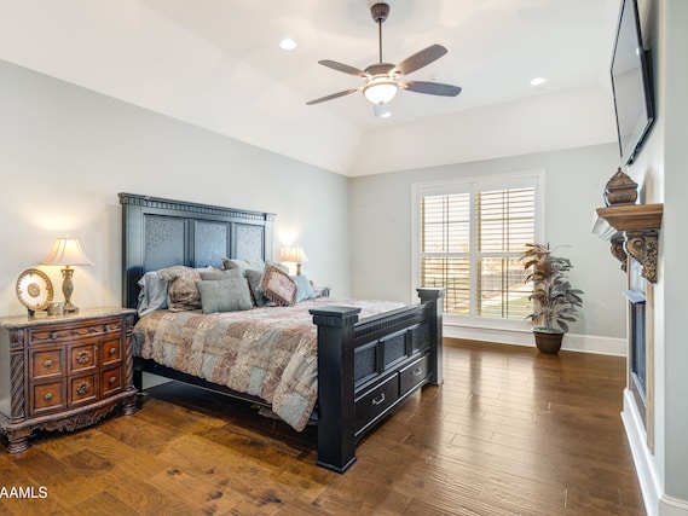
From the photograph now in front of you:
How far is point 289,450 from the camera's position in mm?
2542

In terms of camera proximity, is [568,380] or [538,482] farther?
[568,380]

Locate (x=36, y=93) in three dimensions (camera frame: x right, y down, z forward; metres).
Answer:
(-2.47, -1.32, 3.01)

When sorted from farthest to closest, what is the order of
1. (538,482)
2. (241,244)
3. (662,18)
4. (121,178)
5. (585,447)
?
(241,244)
(121,178)
(585,447)
(538,482)
(662,18)

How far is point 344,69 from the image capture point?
2.96 meters

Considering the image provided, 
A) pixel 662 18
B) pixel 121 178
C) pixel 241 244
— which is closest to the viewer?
pixel 662 18

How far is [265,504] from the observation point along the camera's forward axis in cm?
196

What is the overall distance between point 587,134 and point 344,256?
3.98 metres

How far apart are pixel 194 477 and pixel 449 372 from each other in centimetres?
296

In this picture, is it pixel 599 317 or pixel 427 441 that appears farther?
pixel 599 317

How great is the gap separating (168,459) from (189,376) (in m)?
0.74

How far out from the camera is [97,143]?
340 centimetres

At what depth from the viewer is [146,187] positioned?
150 inches

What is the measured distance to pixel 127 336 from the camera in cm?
308

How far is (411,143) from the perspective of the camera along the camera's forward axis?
6.22m

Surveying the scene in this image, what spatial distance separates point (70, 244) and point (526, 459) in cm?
356

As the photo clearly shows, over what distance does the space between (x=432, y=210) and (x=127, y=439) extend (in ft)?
17.1

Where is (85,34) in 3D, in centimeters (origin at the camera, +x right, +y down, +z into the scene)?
(-208, -179, 302)

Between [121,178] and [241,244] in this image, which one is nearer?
[121,178]

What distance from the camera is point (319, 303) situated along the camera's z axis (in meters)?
4.11

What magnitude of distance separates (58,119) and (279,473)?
3.27 meters

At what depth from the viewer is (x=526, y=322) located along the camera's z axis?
5.65m

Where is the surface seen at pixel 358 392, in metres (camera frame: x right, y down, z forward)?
(0.09, 0.87, 2.51)
